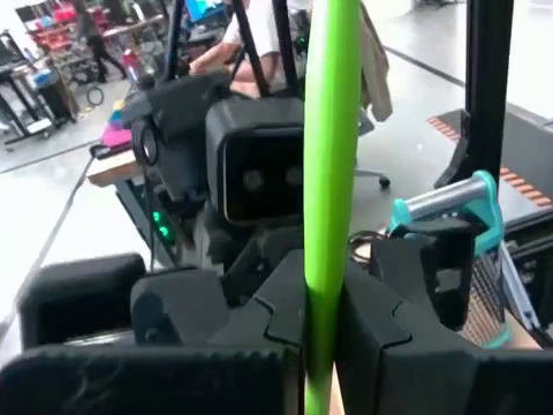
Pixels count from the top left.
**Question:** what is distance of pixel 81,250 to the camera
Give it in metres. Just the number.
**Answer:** 2.74

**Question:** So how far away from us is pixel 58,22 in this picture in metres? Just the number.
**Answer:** 5.14

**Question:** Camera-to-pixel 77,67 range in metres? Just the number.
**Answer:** 5.36

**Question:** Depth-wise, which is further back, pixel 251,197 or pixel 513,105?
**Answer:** pixel 513,105

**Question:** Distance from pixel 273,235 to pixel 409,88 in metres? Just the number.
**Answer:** 3.86

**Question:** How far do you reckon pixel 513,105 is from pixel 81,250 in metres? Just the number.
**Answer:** 3.44

